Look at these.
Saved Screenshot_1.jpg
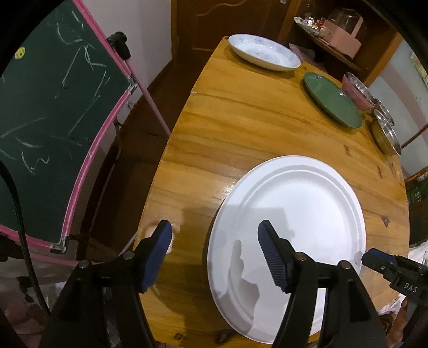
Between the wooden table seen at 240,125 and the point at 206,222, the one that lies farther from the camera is the wooden table seen at 240,125.
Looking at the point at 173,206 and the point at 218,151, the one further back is the point at 218,151.
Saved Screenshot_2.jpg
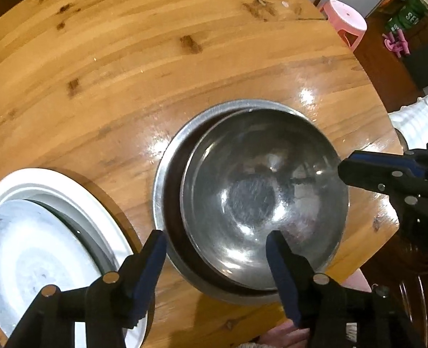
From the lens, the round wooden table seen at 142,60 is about 212 millimetres away.
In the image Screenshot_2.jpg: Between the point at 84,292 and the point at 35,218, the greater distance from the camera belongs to the point at 35,218.
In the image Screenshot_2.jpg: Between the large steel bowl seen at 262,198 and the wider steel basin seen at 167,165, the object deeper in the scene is the large steel bowl.
